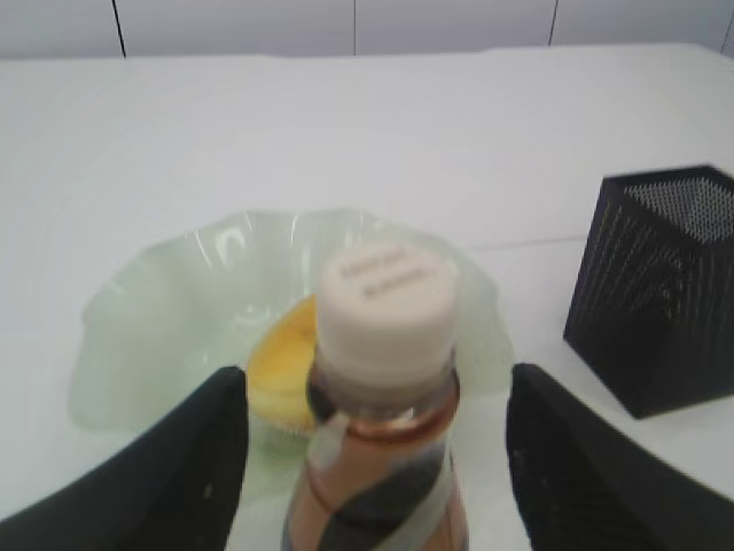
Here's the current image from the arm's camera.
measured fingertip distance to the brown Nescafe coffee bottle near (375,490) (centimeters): 1.7
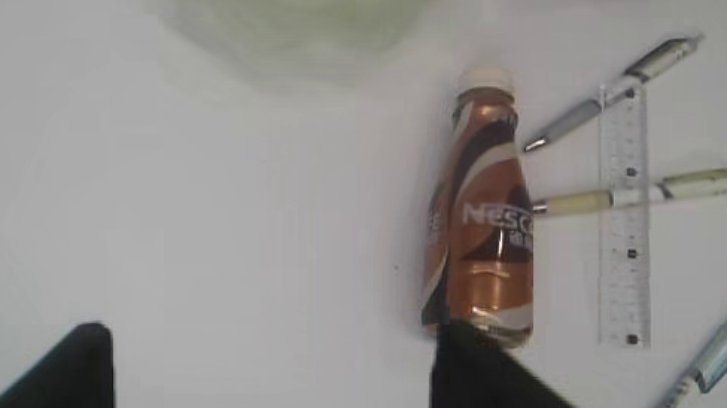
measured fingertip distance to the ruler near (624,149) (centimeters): 40.4
